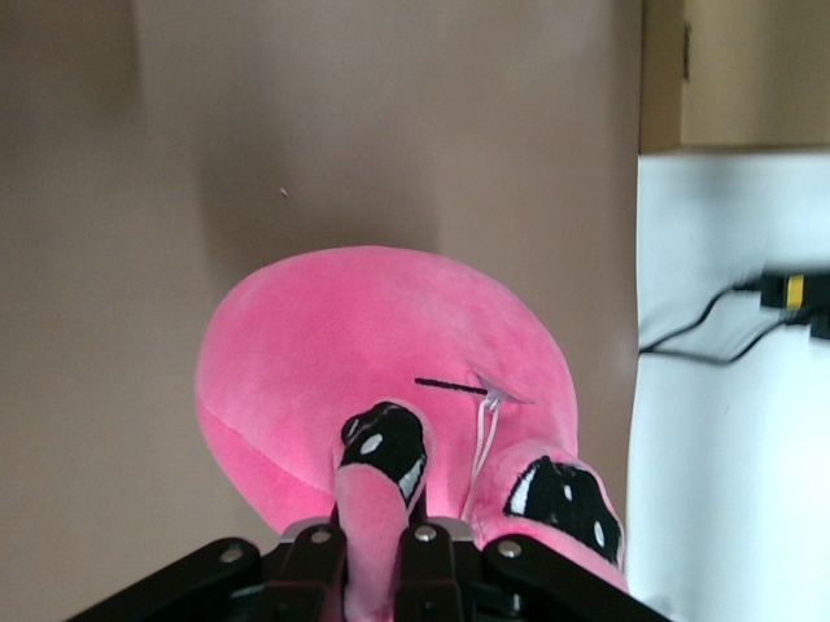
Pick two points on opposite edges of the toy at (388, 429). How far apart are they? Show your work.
Actual size ≈ 14.5 cm
Edge pixels: (214, 452), (574, 406)
Size in pixels = √((574 - 214)² + (452 - 406)²) = 363 px
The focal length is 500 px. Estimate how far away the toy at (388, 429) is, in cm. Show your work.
Depth = focal length × actual size / size in pixels = 500 × 14.5 / 363 = 20.0 cm
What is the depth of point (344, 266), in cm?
23.8
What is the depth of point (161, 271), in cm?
41.5
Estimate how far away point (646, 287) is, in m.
0.529
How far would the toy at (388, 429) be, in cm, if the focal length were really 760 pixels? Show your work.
Depth = focal length × actual size / size in pixels = 760 × 14.5 / 363 = 30.4 cm
